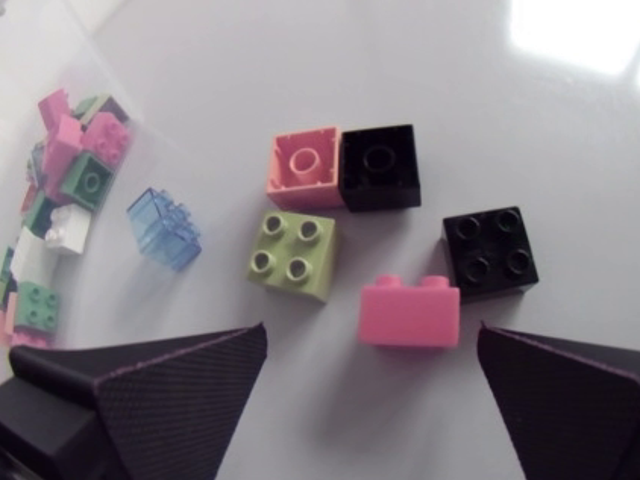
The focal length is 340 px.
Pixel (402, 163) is 0.02 m above the table.
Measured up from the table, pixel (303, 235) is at 0.02 m.
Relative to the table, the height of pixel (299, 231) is 0.02 m.
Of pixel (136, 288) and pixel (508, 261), pixel (136, 288) is lower.
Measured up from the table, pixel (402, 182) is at 0.02 m.
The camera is 0.14 m above the table.
